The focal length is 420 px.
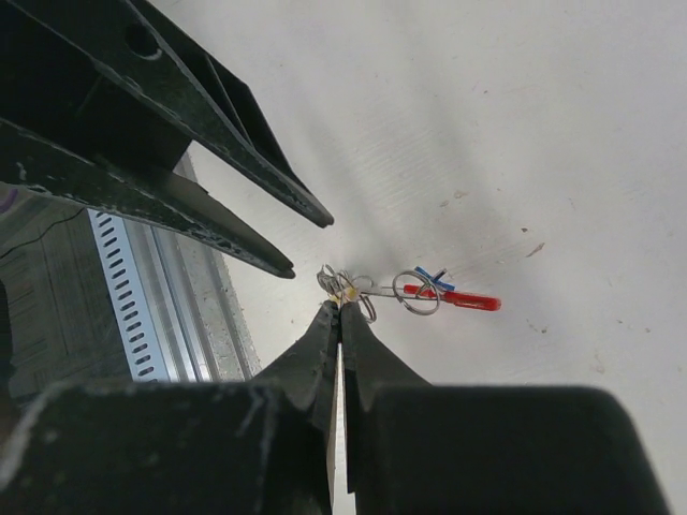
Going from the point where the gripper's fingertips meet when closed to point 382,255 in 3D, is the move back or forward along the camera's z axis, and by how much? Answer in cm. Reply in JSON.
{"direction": "forward", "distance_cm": 17.8}

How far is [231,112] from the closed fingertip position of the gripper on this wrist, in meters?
0.08

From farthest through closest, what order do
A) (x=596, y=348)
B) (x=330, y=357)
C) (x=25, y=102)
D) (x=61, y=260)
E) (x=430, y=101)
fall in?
1. (x=61, y=260)
2. (x=430, y=101)
3. (x=596, y=348)
4. (x=25, y=102)
5. (x=330, y=357)

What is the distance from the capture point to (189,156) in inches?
15.32

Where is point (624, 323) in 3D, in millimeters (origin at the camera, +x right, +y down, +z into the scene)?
(186, 42, 276)

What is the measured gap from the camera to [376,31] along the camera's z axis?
34.9 centimetres

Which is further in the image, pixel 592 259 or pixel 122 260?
pixel 122 260

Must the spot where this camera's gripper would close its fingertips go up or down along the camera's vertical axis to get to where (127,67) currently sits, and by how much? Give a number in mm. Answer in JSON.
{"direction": "up", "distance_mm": 72}

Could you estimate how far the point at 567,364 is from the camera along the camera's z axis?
0.928ft

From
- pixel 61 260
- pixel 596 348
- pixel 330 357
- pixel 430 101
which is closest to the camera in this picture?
pixel 330 357

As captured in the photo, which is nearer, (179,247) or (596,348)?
(596,348)

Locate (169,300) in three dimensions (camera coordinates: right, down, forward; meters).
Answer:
(-0.161, 0.037, 0.381)

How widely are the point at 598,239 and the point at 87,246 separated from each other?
1.56 m

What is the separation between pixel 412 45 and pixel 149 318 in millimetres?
332

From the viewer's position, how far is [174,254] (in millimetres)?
386

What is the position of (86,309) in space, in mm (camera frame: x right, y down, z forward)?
(-878, 166, 1405)

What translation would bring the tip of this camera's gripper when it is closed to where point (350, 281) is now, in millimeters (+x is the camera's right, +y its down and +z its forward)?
(6, -1, 179)

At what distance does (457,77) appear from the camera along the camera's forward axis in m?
0.33

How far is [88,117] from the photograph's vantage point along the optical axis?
0.456 feet

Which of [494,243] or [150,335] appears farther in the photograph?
[150,335]

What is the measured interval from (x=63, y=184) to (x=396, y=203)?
0.24 meters

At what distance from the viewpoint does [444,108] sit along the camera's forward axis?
326 millimetres

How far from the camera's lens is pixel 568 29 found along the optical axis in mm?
306

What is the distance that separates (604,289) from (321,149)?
9.34 inches

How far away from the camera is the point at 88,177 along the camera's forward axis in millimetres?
127

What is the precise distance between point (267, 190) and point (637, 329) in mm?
265

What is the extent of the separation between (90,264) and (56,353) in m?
0.33
